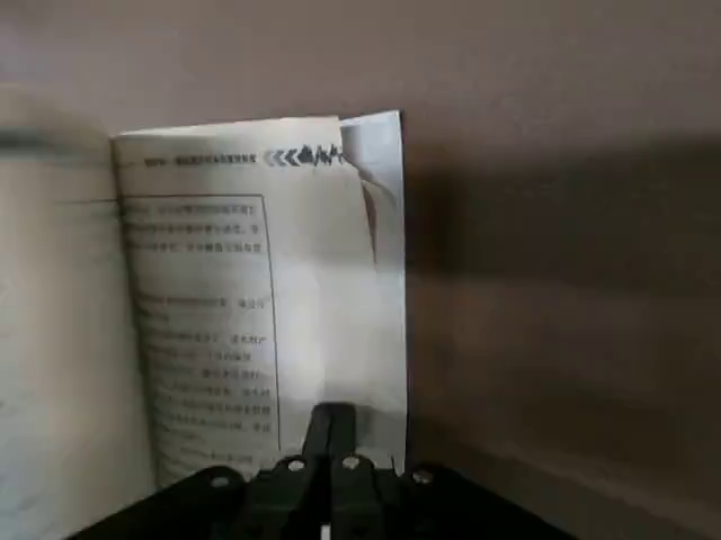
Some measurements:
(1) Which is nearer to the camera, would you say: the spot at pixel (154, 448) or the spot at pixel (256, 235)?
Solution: Of the two, the spot at pixel (154, 448) and the spot at pixel (256, 235), the one nearest the camera is the spot at pixel (256, 235).
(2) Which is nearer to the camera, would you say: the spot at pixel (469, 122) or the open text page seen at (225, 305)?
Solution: Of the two, the spot at pixel (469, 122) and the open text page seen at (225, 305), the one nearest the camera is the spot at pixel (469, 122).
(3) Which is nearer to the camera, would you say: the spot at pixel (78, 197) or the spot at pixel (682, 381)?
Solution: Of the two, the spot at pixel (78, 197) and the spot at pixel (682, 381), the one nearest the camera is the spot at pixel (682, 381).
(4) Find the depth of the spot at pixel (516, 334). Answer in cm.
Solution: The range from the camera to the spot at pixel (516, 334) is 11.1 cm.
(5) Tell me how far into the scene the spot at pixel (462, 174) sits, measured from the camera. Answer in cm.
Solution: The distance from the camera to the spot at pixel (462, 174) is 11.5 cm.
